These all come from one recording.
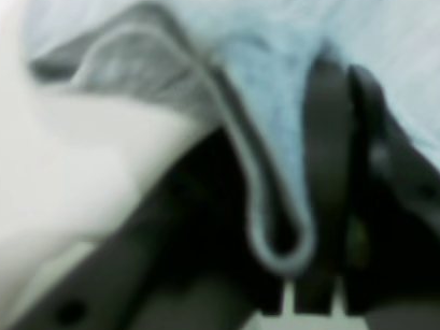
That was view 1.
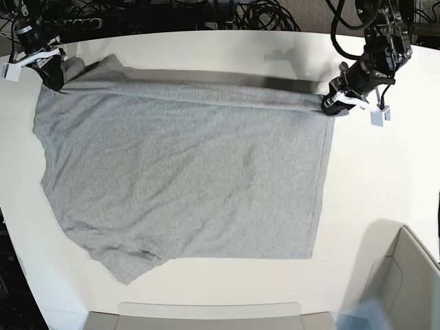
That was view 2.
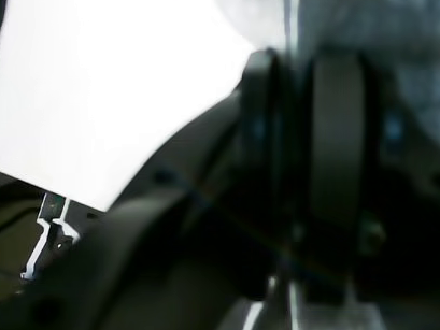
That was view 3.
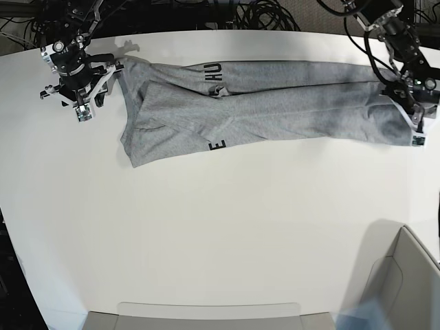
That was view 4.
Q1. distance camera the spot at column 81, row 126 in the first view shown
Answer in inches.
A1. 5.8 inches

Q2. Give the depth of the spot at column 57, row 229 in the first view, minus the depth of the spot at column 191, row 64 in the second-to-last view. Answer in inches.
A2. -5.1 inches

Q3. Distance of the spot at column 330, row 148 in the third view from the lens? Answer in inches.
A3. 3.5 inches

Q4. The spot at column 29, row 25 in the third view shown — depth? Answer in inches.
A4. 14.0 inches

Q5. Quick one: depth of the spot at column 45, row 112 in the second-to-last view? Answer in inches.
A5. 14.8 inches

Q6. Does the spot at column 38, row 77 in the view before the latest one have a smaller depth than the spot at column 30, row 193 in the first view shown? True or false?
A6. false

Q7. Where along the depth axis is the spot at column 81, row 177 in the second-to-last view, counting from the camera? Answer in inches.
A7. 14.8 inches

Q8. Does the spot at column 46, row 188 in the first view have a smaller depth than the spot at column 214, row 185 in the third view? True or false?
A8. false

